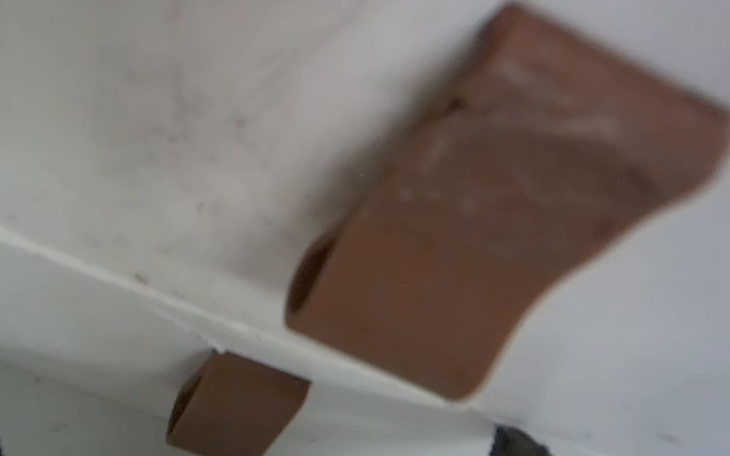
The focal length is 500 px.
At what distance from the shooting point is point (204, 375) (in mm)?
101

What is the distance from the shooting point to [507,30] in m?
0.045

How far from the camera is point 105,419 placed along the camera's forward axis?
0.420 feet

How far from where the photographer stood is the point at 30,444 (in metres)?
0.117

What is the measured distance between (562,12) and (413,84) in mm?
13

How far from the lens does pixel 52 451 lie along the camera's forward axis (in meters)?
0.119

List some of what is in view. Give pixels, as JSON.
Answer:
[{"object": "lowest handle", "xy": [234, 420]}]

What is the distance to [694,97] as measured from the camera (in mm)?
51

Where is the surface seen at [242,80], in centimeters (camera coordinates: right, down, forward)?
(-1.2, -1.4, 4.7)

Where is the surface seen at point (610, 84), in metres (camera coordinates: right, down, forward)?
(0.020, -0.012, 0.049)

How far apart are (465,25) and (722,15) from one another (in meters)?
0.020

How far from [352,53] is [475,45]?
0.035 feet

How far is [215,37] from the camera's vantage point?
4.4cm

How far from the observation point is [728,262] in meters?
0.066

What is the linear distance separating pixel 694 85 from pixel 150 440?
0.447 ft
